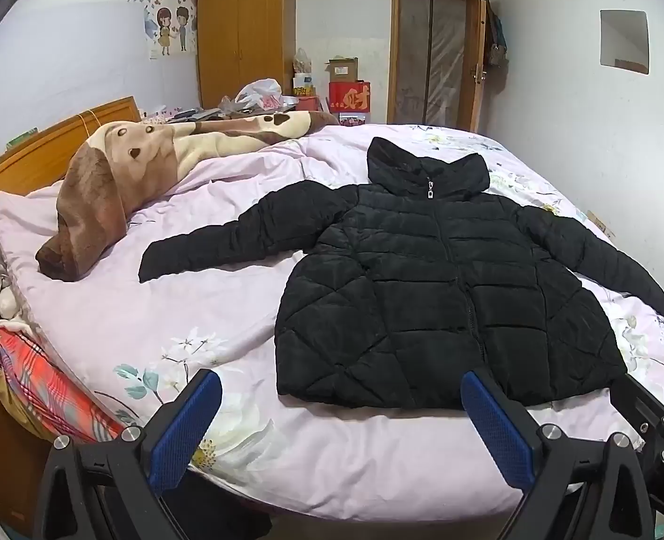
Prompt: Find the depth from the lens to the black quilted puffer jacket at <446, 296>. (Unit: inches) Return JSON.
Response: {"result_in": 14.9}

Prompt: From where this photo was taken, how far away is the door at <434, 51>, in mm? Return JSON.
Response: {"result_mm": 2342}

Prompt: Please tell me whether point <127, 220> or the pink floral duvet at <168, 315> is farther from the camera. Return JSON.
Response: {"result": "point <127, 220>"}

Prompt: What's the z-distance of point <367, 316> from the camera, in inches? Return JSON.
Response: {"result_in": 14.2}

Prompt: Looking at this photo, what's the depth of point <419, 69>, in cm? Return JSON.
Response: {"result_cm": 249.9}

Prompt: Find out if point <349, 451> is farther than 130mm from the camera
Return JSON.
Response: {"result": true}

